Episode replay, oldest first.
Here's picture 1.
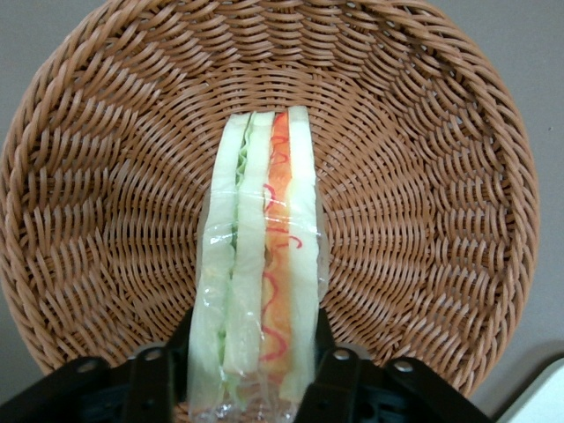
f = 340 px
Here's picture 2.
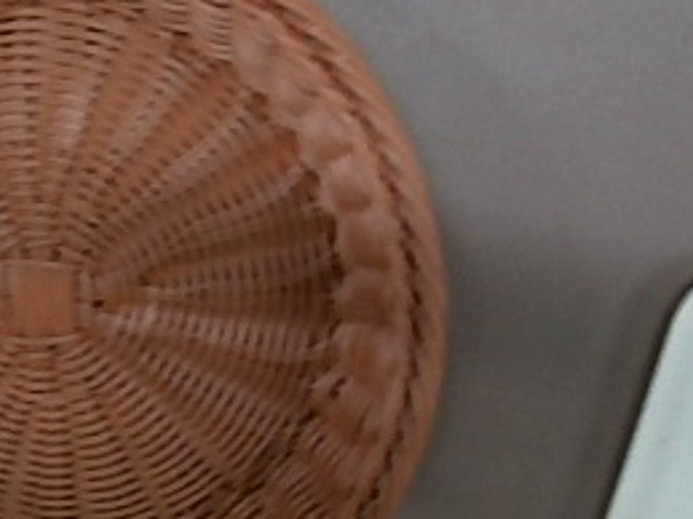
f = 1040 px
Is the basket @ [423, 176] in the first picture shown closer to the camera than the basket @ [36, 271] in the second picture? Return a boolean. True
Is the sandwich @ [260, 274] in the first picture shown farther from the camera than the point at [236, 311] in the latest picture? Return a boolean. False
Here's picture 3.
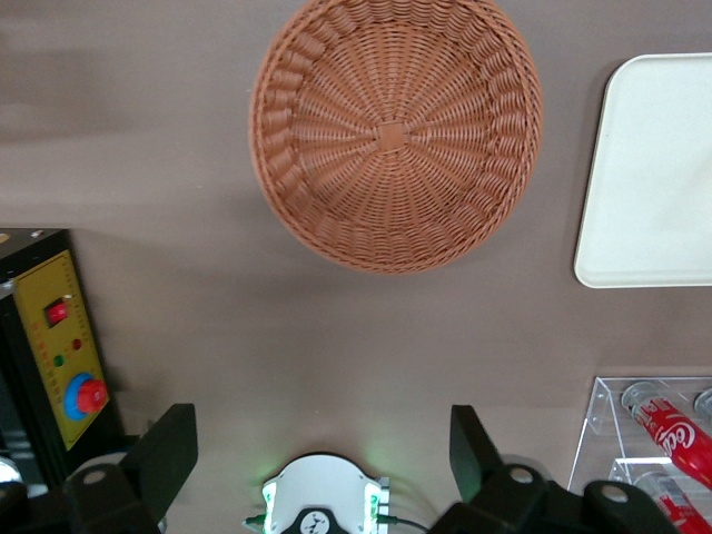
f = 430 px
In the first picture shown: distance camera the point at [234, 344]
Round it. Approx. 13 centimeters.
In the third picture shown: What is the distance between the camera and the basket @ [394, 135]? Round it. Approx. 47 centimeters.
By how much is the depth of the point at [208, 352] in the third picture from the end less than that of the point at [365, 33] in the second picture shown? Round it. 25 centimeters.
